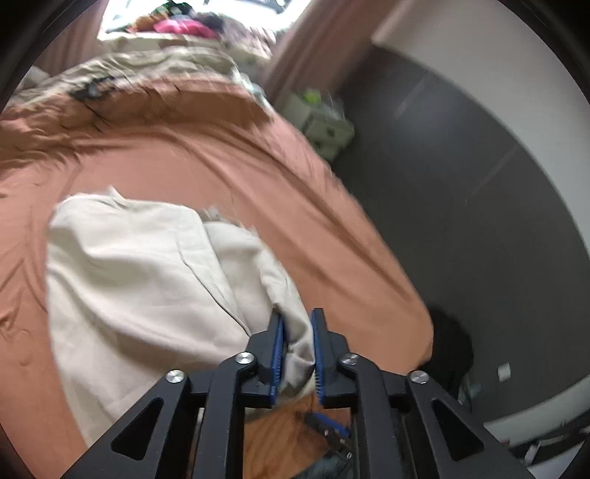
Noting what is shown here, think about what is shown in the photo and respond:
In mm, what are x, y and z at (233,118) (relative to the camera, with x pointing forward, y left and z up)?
(631, 210, 454)

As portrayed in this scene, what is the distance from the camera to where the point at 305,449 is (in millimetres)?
243

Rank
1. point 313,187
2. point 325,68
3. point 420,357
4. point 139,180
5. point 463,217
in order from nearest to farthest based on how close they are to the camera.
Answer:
point 139,180 < point 420,357 < point 313,187 < point 463,217 < point 325,68

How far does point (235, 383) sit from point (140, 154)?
1.864 ft

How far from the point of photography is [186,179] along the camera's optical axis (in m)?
0.428

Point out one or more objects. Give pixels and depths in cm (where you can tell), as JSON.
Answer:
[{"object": "beige blanket", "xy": [147, 70]}, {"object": "dark floor", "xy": [479, 206], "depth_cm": 93.9}, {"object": "large cream garment", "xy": [140, 279]}, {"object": "rust-brown bed sheet", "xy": [229, 155], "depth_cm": 53.5}]

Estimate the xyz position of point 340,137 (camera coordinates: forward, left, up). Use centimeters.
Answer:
(147.8, -32.5, 86.2)

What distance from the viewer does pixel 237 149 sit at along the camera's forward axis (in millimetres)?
566

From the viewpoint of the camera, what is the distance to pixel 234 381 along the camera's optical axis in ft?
0.199

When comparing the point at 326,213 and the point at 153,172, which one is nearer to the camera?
the point at 153,172

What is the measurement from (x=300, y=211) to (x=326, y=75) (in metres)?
1.516

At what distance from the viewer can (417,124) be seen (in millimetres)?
1121

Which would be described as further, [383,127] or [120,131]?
[383,127]

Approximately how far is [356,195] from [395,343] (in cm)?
136.3

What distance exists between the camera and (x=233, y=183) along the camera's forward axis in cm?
47.9

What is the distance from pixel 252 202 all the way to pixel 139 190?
9.61 inches

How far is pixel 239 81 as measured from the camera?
2.421ft

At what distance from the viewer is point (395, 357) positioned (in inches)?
16.35
